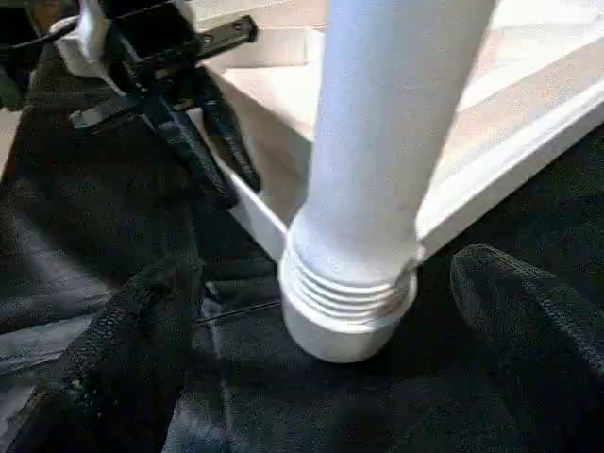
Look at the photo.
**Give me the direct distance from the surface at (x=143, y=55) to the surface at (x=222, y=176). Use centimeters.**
roughly 7.0 cm

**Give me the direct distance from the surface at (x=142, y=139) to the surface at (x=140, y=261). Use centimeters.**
roughly 11.7 cm

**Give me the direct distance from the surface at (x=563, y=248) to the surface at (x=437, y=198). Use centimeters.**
roughly 8.0 cm

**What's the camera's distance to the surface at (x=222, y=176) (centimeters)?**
It's 20.1 cm away.

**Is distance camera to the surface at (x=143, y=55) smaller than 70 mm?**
nope

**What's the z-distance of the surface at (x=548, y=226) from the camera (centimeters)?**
About 23.5 cm.

